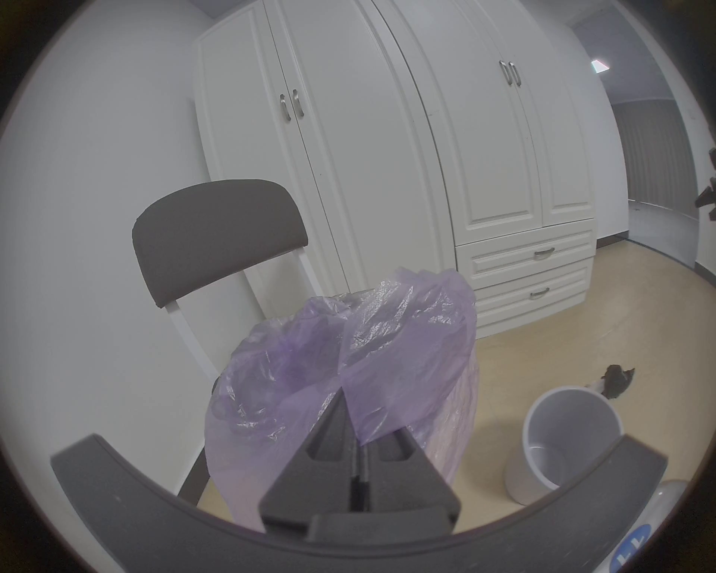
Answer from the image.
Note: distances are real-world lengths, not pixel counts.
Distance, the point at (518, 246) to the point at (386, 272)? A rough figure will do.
around 0.52 m
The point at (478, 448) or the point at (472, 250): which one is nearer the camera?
the point at (478, 448)
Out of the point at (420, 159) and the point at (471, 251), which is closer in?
the point at (420, 159)
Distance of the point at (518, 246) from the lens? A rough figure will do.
around 0.58 m
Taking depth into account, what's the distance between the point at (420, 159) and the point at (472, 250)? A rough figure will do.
around 0.35 m
